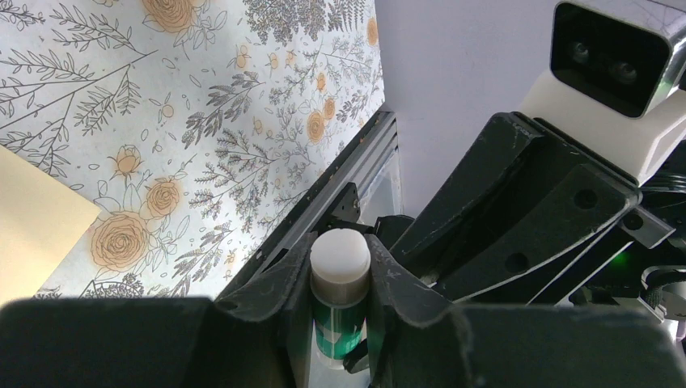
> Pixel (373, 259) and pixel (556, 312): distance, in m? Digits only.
0.080
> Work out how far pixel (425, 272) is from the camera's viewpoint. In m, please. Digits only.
0.168
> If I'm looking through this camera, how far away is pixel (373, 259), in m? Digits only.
0.112
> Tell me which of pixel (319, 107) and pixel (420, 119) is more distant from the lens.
pixel (420, 119)
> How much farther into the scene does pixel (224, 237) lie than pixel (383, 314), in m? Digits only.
0.243
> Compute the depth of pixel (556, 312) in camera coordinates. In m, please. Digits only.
0.033
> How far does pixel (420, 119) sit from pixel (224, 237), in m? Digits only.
0.472
